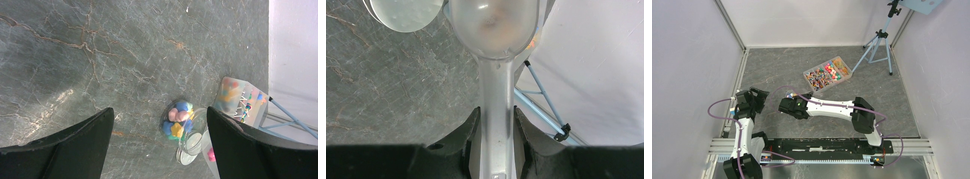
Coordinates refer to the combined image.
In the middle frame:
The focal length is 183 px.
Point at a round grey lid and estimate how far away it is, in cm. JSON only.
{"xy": [407, 7], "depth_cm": 18.5}
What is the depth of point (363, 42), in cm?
18.5
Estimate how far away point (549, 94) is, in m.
0.85
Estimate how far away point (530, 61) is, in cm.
80.5
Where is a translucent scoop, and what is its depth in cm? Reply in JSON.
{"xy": [495, 27], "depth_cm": 11.4}
